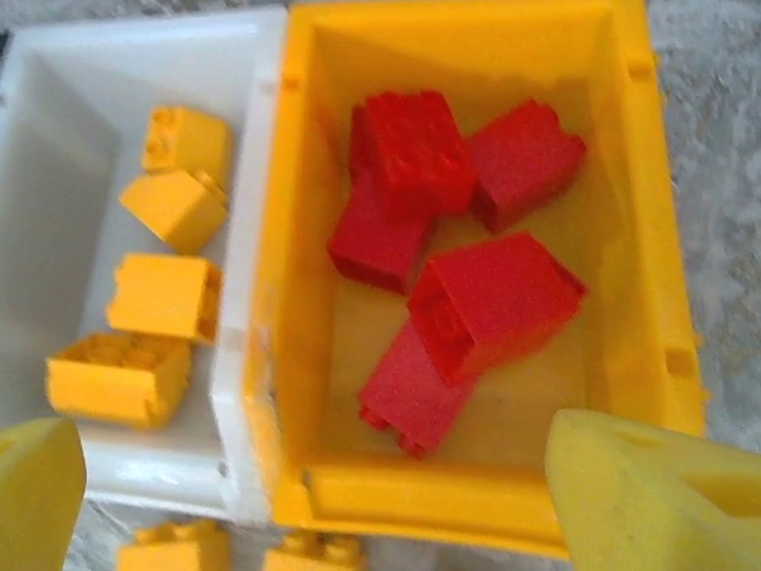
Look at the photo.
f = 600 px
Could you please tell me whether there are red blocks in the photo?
Yes, there are red blocks in the photo.
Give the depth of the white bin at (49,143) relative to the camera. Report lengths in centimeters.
About 25.6 cm.
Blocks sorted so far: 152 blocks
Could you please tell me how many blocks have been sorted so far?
So far, 152 blocks have been sorted.
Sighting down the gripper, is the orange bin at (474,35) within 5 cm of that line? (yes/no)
No.
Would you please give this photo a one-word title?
Sorting
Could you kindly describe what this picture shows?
Two open bins sit side by side on a grey mottled surface, a white one holding yellow-orange toy blocks and an orange-yellow one holding red toy blocks, with more blocks and yellow gripper fingers at the bottom edge.
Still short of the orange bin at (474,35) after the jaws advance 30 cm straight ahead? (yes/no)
No.
